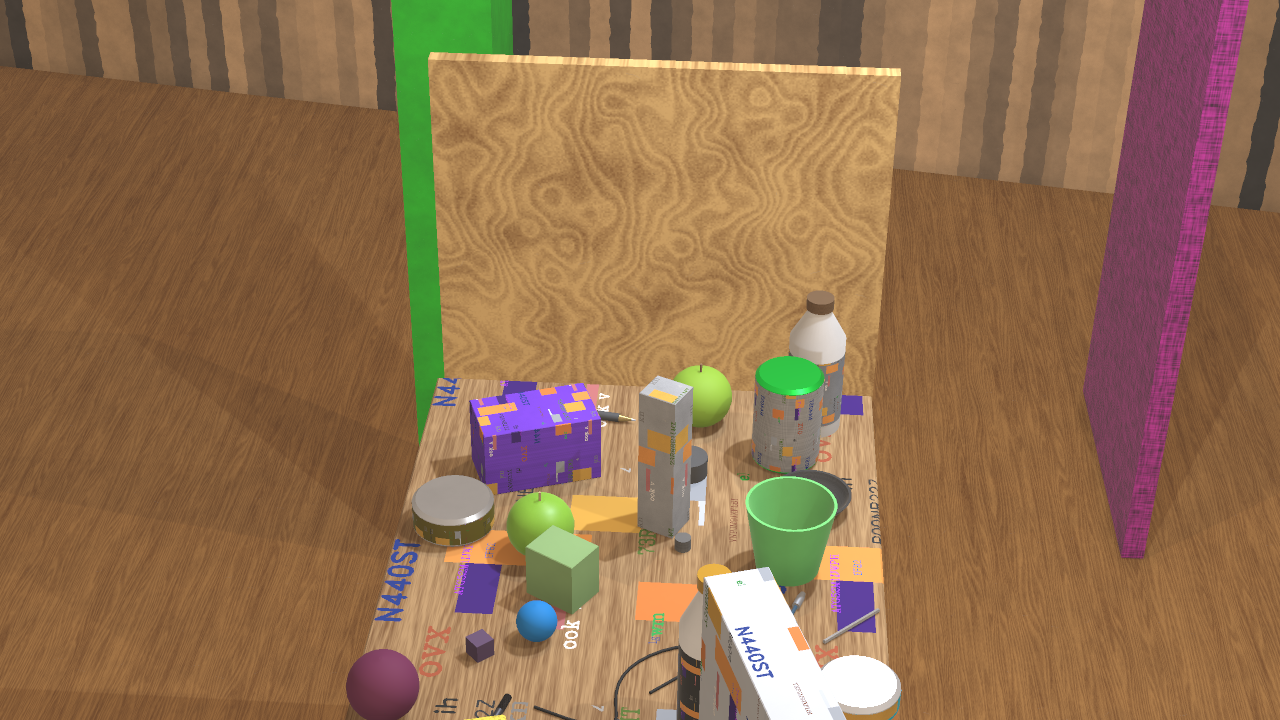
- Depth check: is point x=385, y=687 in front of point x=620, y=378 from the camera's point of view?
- Yes
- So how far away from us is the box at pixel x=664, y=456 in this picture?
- Approximately 1.98 meters
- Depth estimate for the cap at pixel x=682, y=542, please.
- Approximately 2.01 meters
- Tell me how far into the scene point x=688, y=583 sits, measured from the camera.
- Approximately 1.97 meters
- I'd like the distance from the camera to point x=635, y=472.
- Approximately 2.13 meters
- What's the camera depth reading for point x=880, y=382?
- Approximately 3.93 meters
